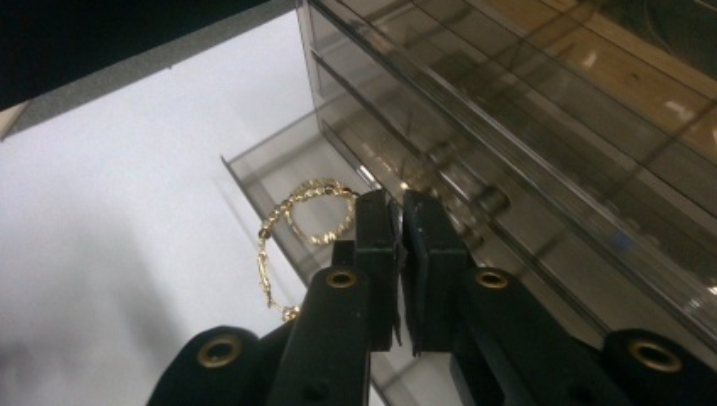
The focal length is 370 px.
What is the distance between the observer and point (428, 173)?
0.510 ft

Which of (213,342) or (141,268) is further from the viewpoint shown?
(141,268)

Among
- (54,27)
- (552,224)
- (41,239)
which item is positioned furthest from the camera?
(54,27)

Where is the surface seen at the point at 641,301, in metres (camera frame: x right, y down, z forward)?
(0.081, 0.028, 0.104)

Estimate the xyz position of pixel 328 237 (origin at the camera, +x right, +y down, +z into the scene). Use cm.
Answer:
(-1.6, 2.0, 21.5)

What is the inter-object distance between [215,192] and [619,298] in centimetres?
21.5

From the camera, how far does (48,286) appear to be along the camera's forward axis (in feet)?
0.69

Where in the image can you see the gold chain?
(296, 224)

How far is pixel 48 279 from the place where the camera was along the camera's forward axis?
211 mm

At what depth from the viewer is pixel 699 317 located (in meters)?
0.09

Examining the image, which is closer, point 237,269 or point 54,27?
point 237,269

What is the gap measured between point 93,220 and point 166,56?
99.6cm

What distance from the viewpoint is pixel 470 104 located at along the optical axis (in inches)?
5.20

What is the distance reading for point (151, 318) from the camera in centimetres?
19.9

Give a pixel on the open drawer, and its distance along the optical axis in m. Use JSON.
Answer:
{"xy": [279, 173], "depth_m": 0.238}

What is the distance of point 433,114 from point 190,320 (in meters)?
0.17

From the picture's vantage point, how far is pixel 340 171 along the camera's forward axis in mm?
237

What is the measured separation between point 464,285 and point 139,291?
0.659ft

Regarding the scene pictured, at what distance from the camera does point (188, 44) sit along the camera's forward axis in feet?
3.48
